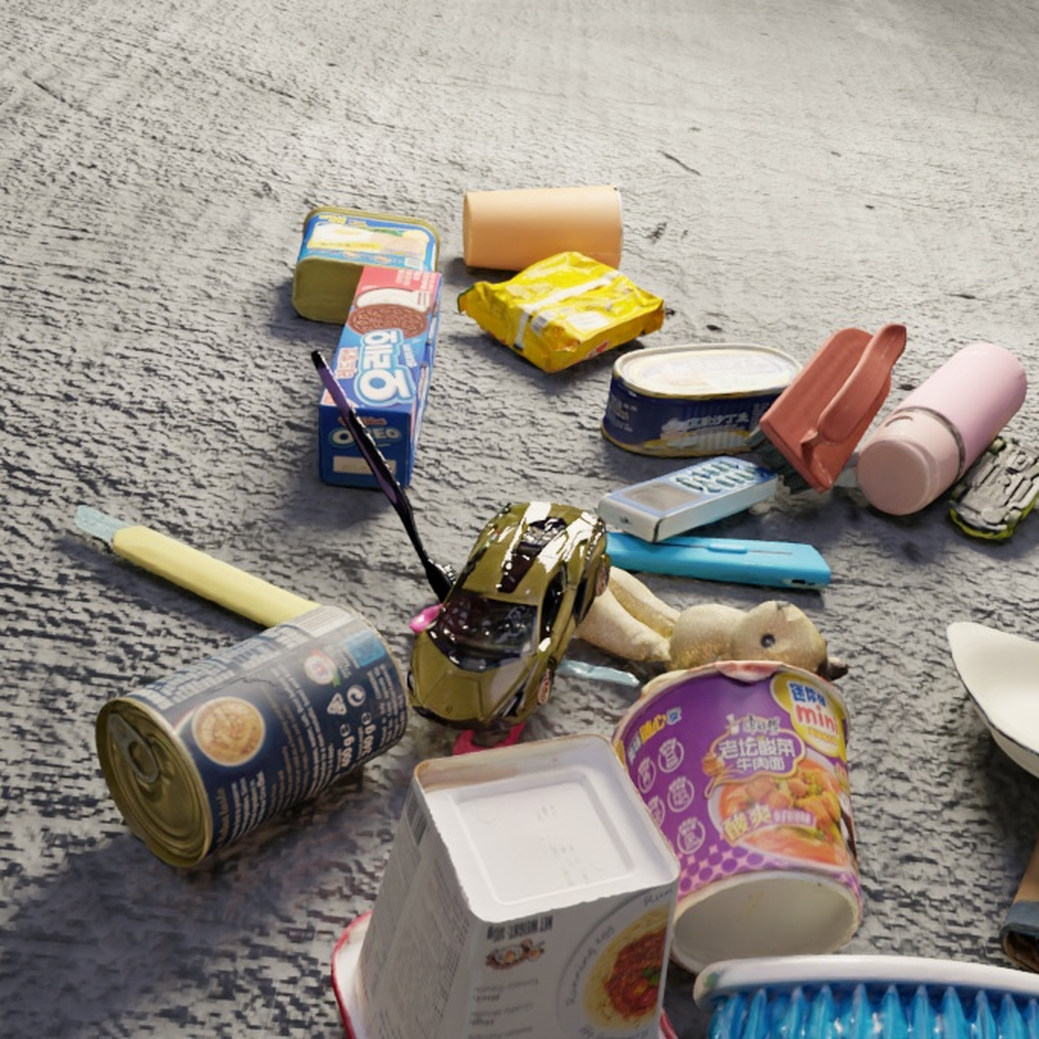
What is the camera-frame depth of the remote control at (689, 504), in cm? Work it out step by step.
Edges: (608, 526), (772, 472)
Physical span across the view ≈ 10.8 cm
Span in pixels = √((772 − 608)² + (526 − 472)²) = 173 px
Focal length ≈ 1400 px
Distance = focal length × physical span ÷ span in pixels = 1400 × 10.8 ÷ 173 = 87.4 cm
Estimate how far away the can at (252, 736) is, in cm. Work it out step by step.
Edges: (115, 804), (386, 645)
Physical span across the view ≈ 13.6 cm
Span in pixels = √((386 − 115)² + (804 − 645)²) = 314 px
Distance = focal length × physical span ÷ span in pixels = 1400 × 13.6 ÷ 314 = 60.6 cm
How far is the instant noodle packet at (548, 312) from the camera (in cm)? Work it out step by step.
Edges: (457, 302), (664, 315)
Physical span across the view ≈ 15.5 cm
Span in pixels = √((664 − 457)² + (315 − 302)²) = 207 px
Distance = focal length × physical span ÷ span in pixels = 1400 × 15.5 ÷ 207 = 104.8 cm
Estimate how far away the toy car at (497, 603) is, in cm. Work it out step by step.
Edges: (566, 504), (450, 727)
Physical span across the view ≈ 12.6 cm
Span in pixels = √((566 − 450)² + (727 − 504)²) = 251 px
Distance = focal length × physical span ÷ span in pixels = 1400 × 12.6 ÷ 251 = 70.3 cm
